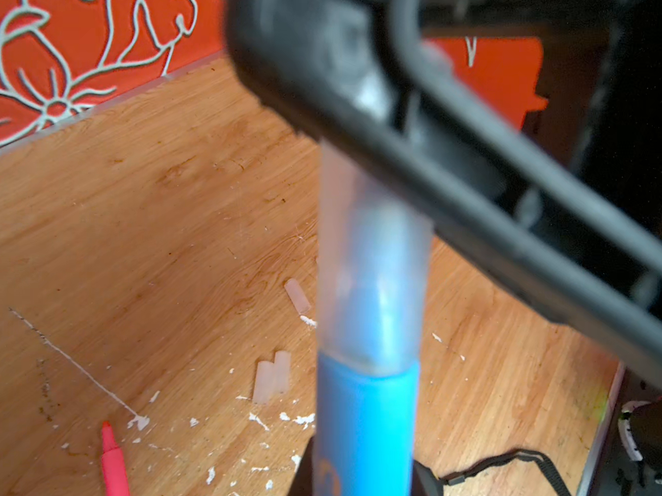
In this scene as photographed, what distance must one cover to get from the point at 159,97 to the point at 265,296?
13.59 inches

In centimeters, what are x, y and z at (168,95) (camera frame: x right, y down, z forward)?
(-23.9, -21.1, 53.0)

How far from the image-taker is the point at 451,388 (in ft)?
1.148

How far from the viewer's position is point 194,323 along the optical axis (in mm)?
361

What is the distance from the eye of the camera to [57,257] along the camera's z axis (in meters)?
0.383

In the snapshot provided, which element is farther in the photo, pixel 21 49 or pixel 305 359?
pixel 21 49

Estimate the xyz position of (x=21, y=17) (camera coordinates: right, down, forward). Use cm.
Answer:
(-35.2, -24.5, 41.7)

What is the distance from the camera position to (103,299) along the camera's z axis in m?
0.364

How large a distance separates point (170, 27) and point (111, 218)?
0.311 m

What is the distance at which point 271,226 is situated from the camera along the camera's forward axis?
43.0 cm

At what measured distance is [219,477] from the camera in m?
0.295

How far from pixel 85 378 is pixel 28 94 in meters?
0.360

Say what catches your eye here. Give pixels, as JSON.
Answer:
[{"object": "blue pen", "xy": [364, 439]}, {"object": "clear pen cap", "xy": [372, 279]}]

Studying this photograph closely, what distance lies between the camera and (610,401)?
358mm

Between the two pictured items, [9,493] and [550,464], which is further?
[550,464]

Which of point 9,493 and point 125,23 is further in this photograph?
point 125,23

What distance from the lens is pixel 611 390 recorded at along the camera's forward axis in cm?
36.4

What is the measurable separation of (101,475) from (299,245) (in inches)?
10.54
